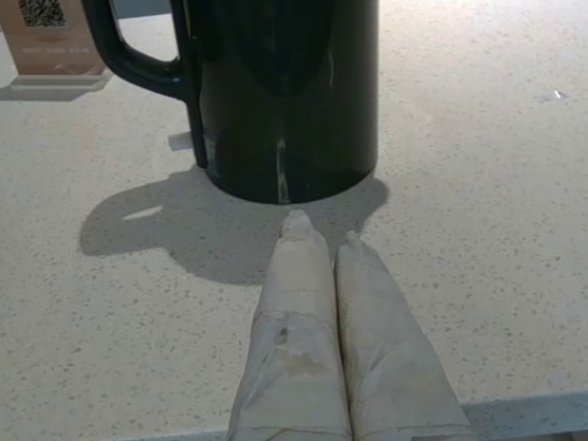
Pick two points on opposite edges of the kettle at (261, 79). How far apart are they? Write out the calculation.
Actual size ≈ 17.2 cm
Edges: (123, 79), (377, 79)
Apparent size = 377 − 123 = 254 px
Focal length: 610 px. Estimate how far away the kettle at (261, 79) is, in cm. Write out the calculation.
Depth = focal length × actual size ÷ apparent size = 610 × 17.2 ÷ 254 = 41.3 cm
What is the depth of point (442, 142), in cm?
48.8
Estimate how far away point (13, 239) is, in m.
0.438
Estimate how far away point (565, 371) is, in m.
0.328
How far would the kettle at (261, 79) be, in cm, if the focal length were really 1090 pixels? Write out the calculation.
Depth = focal length × actual size ÷ apparent size = 1090 × 17.2 ÷ 254 = 73.8 cm
